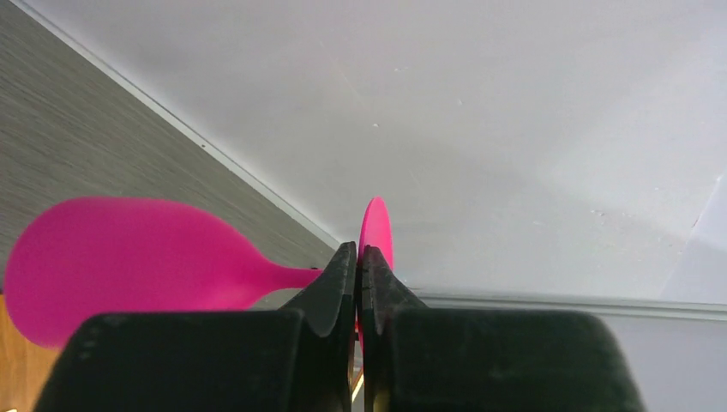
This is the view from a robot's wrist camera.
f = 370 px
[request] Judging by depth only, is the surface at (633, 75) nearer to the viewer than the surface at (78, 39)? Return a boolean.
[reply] True
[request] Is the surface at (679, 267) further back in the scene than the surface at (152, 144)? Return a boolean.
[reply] True
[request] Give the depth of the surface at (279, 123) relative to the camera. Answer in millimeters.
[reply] 461 millimeters.
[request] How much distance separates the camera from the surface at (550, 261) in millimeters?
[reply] 698 millimeters.
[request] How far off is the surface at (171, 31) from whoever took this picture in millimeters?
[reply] 357 millimeters.
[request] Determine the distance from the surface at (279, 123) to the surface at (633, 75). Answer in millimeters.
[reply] 370 millimeters.
